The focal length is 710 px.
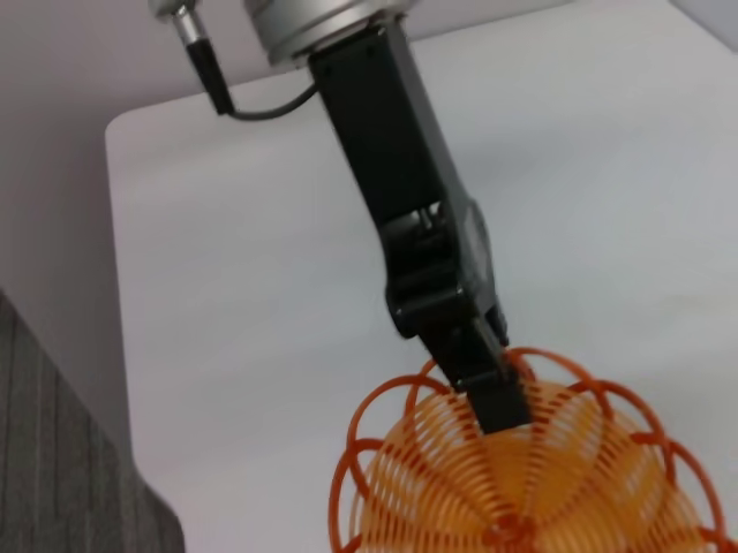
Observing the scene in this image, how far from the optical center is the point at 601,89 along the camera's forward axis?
1.816 ft

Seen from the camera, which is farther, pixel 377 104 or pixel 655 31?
pixel 655 31

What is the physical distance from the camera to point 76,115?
614 millimetres

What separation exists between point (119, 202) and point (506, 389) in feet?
1.27

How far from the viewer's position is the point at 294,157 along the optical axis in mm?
535

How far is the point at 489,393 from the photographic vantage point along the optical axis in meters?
0.22

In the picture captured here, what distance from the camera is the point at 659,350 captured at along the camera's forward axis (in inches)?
16.45

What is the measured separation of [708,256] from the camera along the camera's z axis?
453mm

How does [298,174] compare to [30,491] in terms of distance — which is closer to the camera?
[298,174]

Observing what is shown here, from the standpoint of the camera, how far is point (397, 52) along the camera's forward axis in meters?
0.19

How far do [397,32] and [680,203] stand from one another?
13.81 inches

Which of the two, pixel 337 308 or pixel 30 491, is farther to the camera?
pixel 30 491

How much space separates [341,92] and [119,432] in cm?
96.2

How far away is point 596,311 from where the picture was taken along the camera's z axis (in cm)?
43.8

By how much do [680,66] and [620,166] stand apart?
0.12 m

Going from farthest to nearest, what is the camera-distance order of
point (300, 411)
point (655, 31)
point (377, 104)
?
point (655, 31) > point (300, 411) > point (377, 104)

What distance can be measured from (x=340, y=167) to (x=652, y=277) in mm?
223

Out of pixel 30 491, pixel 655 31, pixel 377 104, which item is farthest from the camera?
pixel 30 491

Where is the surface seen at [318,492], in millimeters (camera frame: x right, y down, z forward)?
(-17, 121, 390)

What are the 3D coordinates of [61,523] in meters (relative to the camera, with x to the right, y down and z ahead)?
(-0.429, 0.379, 1.076)

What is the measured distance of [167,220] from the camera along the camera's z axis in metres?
0.52

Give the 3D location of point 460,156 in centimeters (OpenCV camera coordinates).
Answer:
(8.2, -8.5, 53.3)

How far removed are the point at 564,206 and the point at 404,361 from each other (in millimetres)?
162
